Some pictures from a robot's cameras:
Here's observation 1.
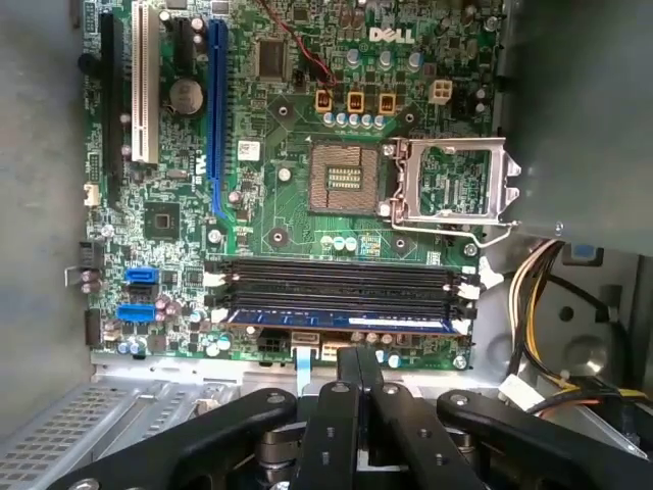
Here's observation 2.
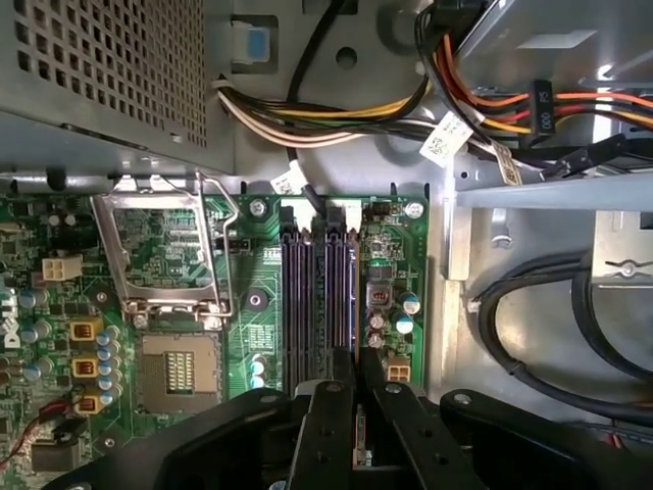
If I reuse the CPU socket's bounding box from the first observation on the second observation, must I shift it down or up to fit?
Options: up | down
down
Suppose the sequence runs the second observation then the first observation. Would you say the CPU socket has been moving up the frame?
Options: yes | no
yes
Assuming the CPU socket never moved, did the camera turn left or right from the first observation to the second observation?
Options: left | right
right
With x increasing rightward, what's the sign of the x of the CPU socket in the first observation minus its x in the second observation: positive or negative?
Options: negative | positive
positive
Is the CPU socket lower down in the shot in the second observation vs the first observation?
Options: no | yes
yes
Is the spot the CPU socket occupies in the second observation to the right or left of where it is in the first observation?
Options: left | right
left
